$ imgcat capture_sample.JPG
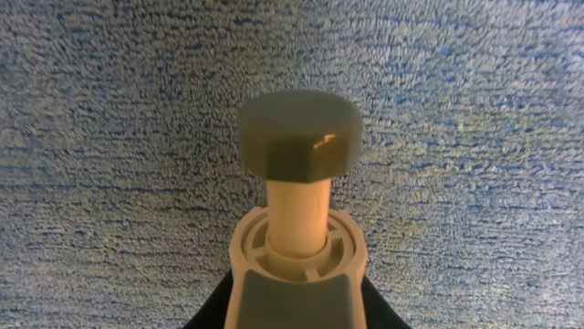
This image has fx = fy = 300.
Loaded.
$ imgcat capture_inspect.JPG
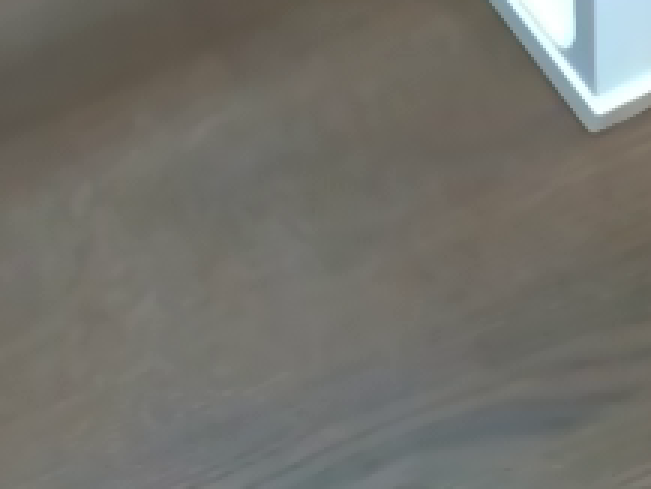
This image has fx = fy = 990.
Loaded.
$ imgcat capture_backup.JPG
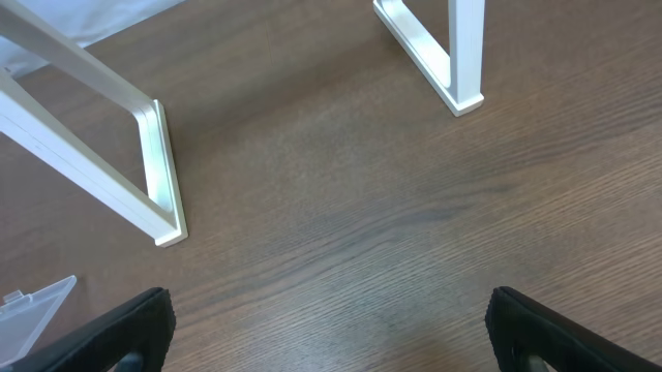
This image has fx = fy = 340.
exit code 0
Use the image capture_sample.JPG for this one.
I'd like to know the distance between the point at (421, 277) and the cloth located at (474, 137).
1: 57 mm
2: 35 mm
1

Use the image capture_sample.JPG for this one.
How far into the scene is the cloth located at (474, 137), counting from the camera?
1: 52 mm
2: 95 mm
2

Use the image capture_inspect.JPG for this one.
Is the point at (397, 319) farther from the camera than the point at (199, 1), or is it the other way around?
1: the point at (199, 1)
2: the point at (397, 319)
1

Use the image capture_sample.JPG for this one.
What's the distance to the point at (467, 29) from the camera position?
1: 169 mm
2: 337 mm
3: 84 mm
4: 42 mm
3

